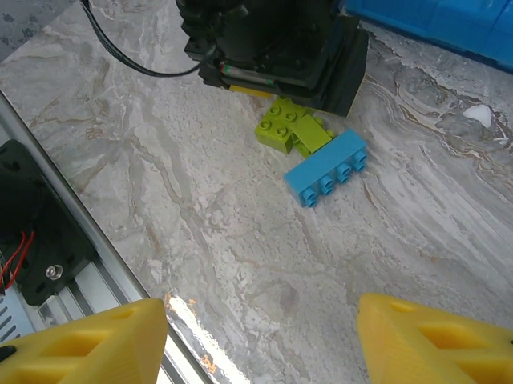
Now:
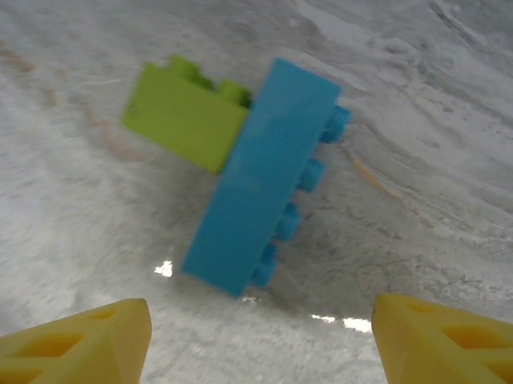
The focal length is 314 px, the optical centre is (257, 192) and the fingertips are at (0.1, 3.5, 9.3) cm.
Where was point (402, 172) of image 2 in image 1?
[384, 200]
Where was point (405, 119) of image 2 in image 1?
[393, 181]
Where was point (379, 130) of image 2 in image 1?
[380, 179]
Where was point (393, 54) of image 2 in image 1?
[398, 156]
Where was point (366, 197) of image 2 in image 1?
[364, 203]
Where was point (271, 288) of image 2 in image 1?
[304, 221]
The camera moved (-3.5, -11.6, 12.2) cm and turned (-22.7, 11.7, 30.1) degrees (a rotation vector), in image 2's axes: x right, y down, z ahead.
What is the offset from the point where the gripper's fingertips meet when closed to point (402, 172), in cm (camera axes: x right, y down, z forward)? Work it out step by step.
In image 1: (384, 200)
Lens distortion: small
With the camera's turn undone = (384, 200) rotated by (22.7, -11.7, -30.1) degrees = (279, 25)
Parallax in y = 25 - 172 = -147 px
Pixels from centre = 25 - 192 = -167 px
Depth = (focal length · move down - pixels from centre · move ahead) / parallax = (314 · (-11.6) - (-167) · 12.2) / (-147) = (-3642.4 - (-2037.4)) / (-147) = -1605 / (-147) = 10.9 cm
Right of the camera = (x - centre x) · depth / focal length = (402 - 257) · 10.9 / 314 = 5.0 cm
Down from the camera = (y - centre y) · depth / focal length = (172 - 192) · 10.9 / 314 = -0.7 cm
From the fingertips = (right, down, depth) - fingertips = (5.0, -0.7, 10.9) - (0.1, 3.5, 9.3) = (4.9, -4.2, 1.6) cm
Between the fingers? no
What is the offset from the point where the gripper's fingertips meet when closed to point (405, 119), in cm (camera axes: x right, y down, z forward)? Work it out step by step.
In image 1: (393, 181)
Lens distortion: small
With the camera's turn undone = (393, 181) rotated by (22.7, -11.7, -30.1) degrees = (278, 0)
Parallax in x = 278 - 405 = -127 px
Pixels from centre = 278 - 257 = 21 px
Depth = (focal length · move right - pixels from centre · move ahead) / parallax = (314 · (-3.5) - 21 · 12.2) / (-127) = (-1099 - 256.2) / (-127) = -1355.2 / (-127) = 10.7 cm
Right of the camera = (x - centre x) · depth / focal length = (405 - 257) · 10.7 / 314 = 5.0 cm
Down from the camera = (y - centre y) · depth / focal length = (119 - 192) · 10.7 / 314 = -2.5 cm
From the fingertips = (right, down, depth) - fingertips = (5.0, -2.5, 10.7) - (0.1, 3.5, 9.3) = (4.9, -6.0, 1.4) cm
Between the fingers? no
